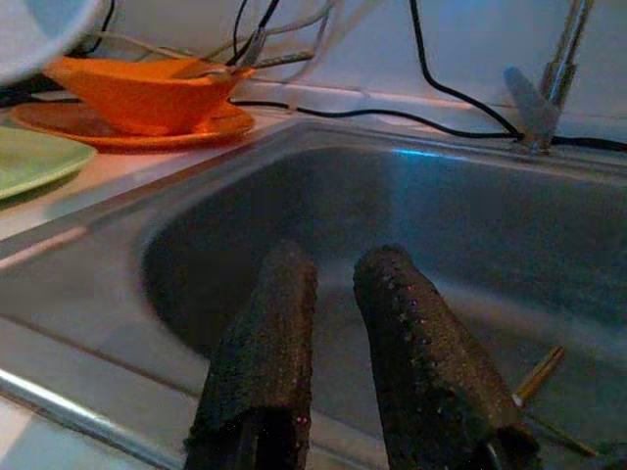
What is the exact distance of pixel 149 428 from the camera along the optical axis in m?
0.099

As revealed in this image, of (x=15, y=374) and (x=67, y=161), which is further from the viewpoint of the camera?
(x=67, y=161)

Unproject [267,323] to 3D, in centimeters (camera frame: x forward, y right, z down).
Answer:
(6.8, -0.8, 1.6)

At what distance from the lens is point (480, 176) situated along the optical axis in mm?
389

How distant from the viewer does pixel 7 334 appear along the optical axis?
127 millimetres

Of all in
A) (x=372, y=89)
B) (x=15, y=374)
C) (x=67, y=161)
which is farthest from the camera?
(x=372, y=89)

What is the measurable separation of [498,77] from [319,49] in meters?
0.210

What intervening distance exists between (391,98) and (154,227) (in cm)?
35.7

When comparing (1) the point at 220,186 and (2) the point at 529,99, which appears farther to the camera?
(2) the point at 529,99

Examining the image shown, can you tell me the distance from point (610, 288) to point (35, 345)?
450mm

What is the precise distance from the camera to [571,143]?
1.384 feet

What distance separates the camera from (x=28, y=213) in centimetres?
21.5

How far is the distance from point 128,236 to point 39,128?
8.79 inches

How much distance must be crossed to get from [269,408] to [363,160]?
374 mm

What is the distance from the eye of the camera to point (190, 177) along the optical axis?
0.284 m

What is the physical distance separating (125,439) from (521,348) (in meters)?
0.390

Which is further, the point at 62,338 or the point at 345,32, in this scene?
the point at 345,32

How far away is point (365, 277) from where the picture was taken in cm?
9.2

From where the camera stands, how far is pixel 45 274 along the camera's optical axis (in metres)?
0.161

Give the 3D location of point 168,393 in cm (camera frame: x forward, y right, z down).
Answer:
(11.0, -4.0, 4.6)

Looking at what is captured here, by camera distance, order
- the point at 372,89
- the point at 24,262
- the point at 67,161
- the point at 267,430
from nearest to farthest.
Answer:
the point at 267,430, the point at 24,262, the point at 67,161, the point at 372,89

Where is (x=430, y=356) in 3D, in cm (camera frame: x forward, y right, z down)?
(6.3, 1.9, 2.0)

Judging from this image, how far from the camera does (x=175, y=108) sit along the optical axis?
34.6 centimetres
